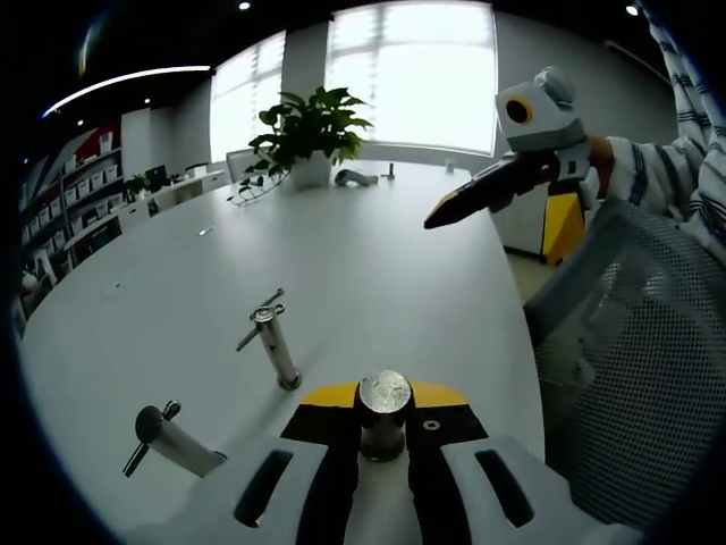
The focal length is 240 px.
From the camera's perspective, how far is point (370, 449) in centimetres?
10.1

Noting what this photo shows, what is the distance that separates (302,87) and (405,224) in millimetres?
2743

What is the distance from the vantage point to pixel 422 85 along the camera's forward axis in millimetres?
1739

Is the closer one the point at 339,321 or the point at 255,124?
the point at 339,321

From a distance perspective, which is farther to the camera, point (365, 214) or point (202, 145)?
point (202, 145)

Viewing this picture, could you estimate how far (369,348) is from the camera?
0.598 ft

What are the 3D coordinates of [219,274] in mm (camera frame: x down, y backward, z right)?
(-5, -268, -212)

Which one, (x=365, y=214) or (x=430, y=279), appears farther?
(x=365, y=214)

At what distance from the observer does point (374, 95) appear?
6.299 ft

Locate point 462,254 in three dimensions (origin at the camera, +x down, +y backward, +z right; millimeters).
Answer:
(-33, -329, 118)

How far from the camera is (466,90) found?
5.343 ft

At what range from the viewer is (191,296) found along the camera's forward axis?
223mm

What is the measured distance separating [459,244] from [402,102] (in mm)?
2257

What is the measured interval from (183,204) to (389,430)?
1095mm

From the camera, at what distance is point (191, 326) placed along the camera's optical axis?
0.600 ft

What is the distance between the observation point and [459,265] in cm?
30.4

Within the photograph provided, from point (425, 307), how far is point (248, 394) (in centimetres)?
17.3

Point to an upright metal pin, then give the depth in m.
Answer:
[385, 414], 0.078 m

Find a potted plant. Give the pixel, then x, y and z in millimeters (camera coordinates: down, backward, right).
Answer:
(306, 131), at (-467, -639, -231)
